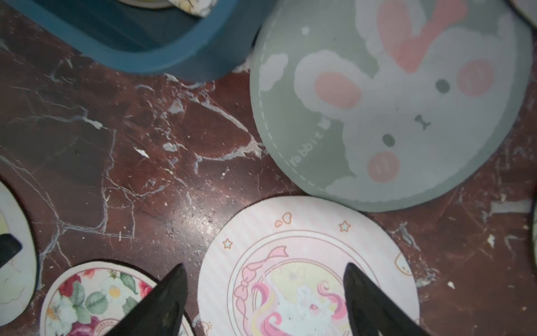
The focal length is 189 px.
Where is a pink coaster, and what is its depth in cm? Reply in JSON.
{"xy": [304, 232], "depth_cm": 15.1}
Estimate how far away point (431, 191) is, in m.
0.134
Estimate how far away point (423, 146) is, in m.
0.132
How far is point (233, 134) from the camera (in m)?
0.153
